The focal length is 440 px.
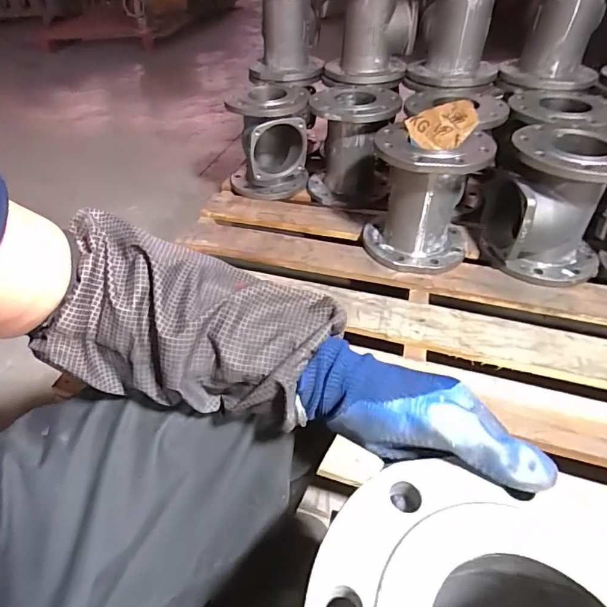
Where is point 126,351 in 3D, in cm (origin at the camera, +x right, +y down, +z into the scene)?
(-12.8, 3.4, 31.1)

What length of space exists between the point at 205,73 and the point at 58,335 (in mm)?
2401

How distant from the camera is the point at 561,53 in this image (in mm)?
977

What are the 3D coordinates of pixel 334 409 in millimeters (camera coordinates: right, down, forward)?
(19, 69, 309)

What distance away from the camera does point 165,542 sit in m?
0.347

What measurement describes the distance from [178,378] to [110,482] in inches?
3.84

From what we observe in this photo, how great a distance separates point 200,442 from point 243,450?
35 mm

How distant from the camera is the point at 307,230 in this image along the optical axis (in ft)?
3.497

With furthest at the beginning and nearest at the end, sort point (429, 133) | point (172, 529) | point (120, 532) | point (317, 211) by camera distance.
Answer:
point (317, 211)
point (429, 133)
point (172, 529)
point (120, 532)

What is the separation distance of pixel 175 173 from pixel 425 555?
1542mm

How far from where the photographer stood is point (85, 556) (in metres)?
0.303

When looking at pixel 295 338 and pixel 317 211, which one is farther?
pixel 317 211

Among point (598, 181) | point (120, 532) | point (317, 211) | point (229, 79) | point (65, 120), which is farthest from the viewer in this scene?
point (229, 79)

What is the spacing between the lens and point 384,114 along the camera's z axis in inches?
37.36

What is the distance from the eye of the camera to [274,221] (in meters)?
1.080

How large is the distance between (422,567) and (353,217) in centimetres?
89.6

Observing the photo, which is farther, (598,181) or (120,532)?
(598,181)

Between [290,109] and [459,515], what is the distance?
918 mm

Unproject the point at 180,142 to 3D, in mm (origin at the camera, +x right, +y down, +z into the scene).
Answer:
(-498, -649, 1671)

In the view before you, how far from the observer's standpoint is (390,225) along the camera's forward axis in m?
0.970

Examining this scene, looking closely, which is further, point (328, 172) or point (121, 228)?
point (328, 172)

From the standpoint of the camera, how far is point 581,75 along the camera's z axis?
1011mm

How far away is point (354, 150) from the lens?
1.035 meters
